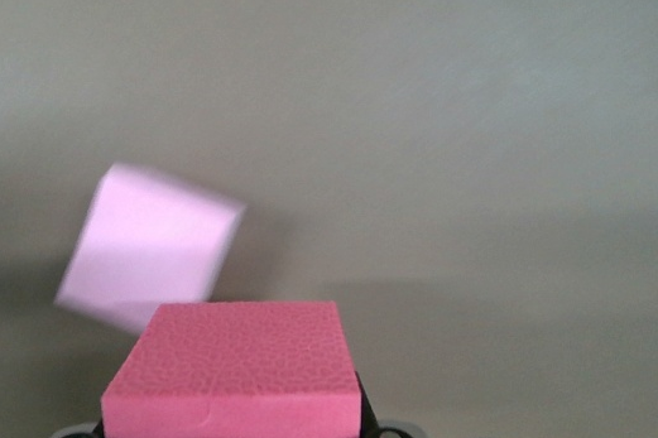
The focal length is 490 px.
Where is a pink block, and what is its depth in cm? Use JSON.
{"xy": [231, 404], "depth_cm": 10.9}
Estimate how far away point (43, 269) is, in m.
0.280
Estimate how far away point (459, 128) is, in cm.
26.7
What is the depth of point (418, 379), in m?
0.278
